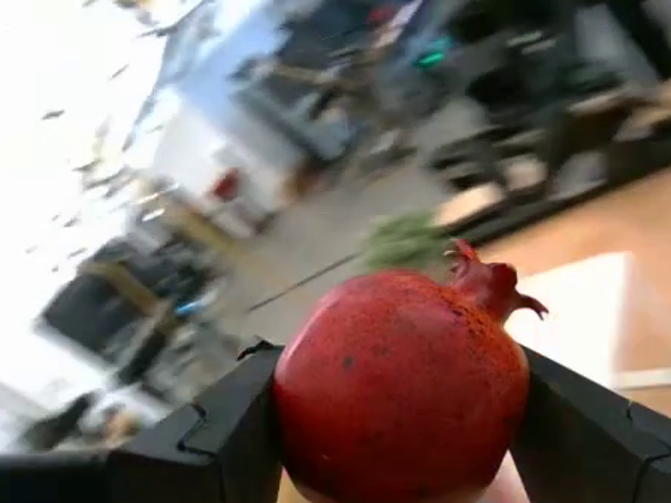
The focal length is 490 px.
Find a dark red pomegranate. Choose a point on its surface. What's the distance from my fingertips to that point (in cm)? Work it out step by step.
Where the fingertips would meet: pixel (393, 357), depth ≈ 11.0 cm
Dark red pomegranate: pixel (401, 393), depth ≈ 7.8 cm
Forward = object depth - fingertip depth = 7.8 - 11.0 = -3.2 cm
Right of the fingertips ≈ -0.2 cm
Down from the fingertips ≈ 0.0 cm
Total distance = √(forward² + right² + down²) = √((-3.2)² + (-0.2)² + 0.0²) = 3.2 cm
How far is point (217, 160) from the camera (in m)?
5.187
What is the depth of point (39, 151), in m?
3.917
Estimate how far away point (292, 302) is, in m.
4.484
